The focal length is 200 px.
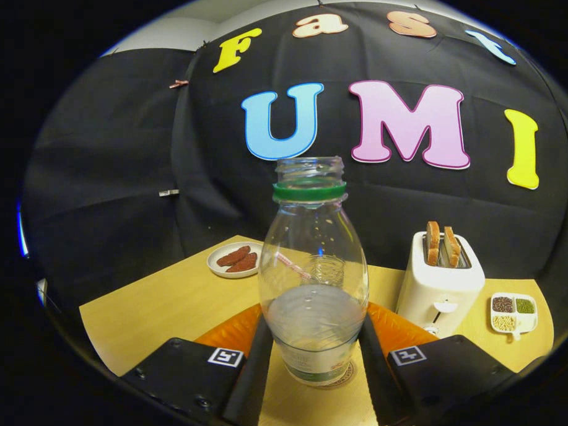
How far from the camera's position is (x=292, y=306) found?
89 mm

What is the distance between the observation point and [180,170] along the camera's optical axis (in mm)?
928

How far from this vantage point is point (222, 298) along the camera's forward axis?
0.428m

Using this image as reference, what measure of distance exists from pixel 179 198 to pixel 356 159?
2.859 feet

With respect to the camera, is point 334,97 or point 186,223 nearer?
point 334,97

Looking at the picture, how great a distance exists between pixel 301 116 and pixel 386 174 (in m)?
0.337

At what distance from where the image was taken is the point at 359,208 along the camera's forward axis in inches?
22.20

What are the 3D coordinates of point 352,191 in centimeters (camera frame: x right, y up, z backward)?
(19.5, 7.3, -56.2)

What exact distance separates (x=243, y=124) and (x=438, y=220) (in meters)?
0.763

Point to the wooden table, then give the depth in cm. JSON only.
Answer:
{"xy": [157, 305], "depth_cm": 37.9}

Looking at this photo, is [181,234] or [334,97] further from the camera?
[181,234]

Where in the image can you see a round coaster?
(347, 378)

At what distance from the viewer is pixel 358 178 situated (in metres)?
0.543

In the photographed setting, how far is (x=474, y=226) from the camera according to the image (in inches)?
15.16

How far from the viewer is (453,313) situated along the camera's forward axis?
18.2 cm

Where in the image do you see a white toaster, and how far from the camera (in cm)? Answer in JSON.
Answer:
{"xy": [441, 286], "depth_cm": 19.1}

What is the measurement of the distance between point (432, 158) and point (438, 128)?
10.5 centimetres

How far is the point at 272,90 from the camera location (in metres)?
0.607

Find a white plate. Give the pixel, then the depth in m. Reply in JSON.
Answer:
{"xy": [234, 259], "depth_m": 0.581}

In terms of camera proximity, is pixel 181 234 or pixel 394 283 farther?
pixel 181 234

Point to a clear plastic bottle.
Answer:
[311,268]

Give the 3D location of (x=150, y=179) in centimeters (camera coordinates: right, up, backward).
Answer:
(-68.8, 19.9, -86.0)
